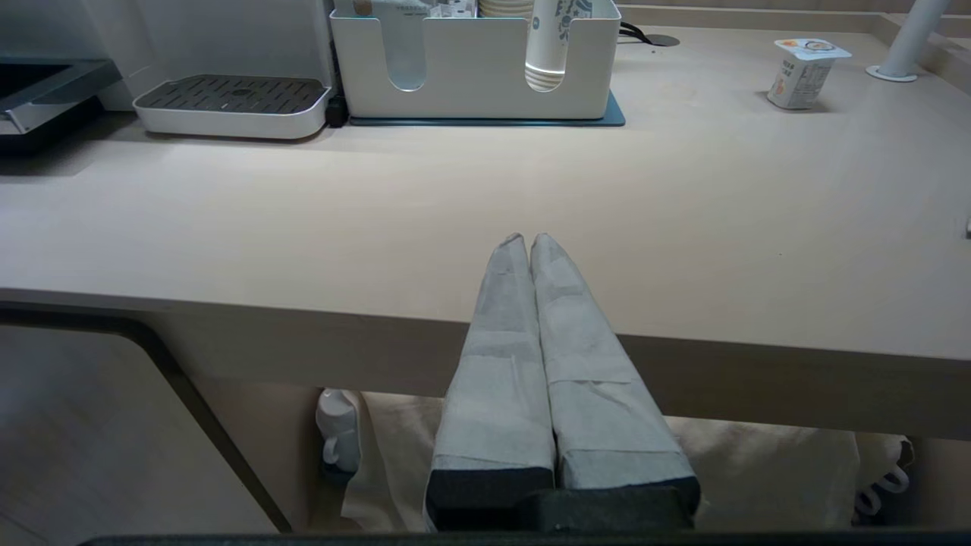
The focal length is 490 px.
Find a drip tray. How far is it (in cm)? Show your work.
Pixel: (251, 107)
Opposite edges: (134, 101), (324, 110)
Apparent size = √((324 - 134)² + (110 - 101)²) = 190 px
Real size ≈ 19.6 cm
Depth = focal length × real size / apparent size = 490 × 19.6 / 190 = 50.5 cm
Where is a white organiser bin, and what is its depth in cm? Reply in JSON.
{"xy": [473, 88], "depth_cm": 51.1}
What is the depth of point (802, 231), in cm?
39.4
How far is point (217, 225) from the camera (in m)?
0.396
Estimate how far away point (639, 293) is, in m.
0.339
